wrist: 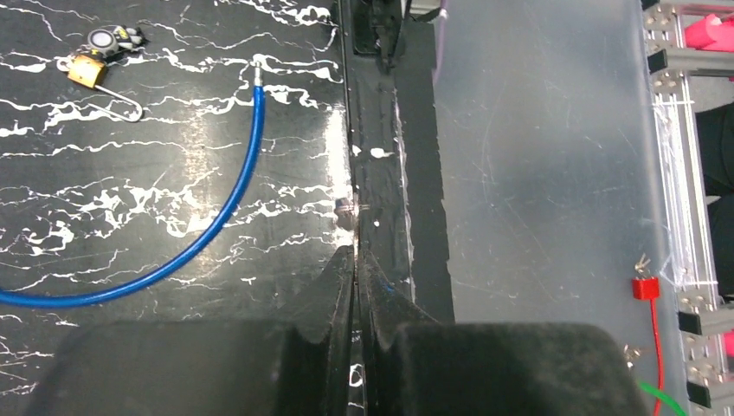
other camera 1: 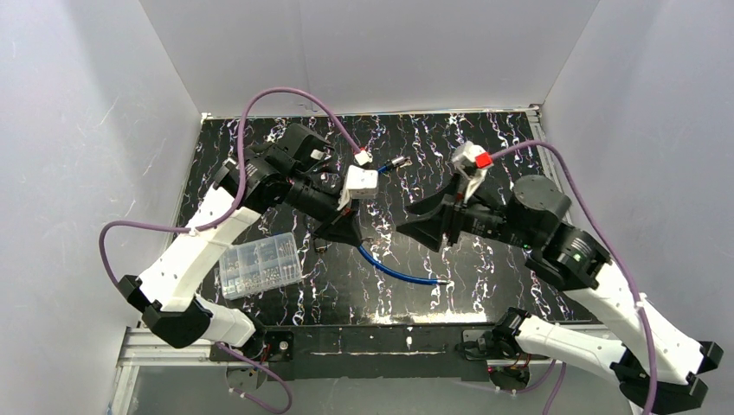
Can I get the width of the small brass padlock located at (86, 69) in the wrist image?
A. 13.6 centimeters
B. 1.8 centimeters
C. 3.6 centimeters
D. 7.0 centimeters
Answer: C. 3.6 centimeters
